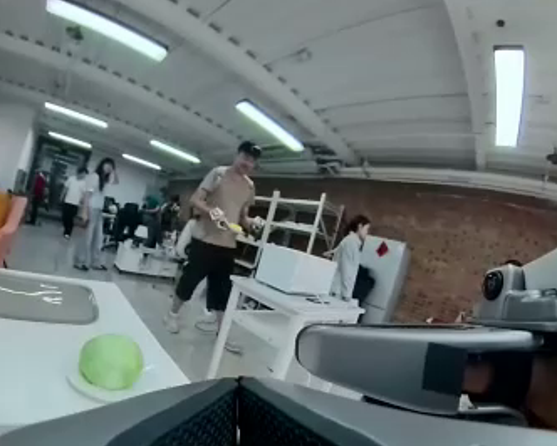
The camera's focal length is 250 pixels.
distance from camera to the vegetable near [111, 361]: 0.3 meters
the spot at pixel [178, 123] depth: 4.6 meters
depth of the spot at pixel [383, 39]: 1.9 meters
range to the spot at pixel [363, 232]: 2.7 meters
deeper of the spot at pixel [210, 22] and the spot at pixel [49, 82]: the spot at pixel [49, 82]
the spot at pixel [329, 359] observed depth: 0.1 meters
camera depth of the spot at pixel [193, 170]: 5.7 meters
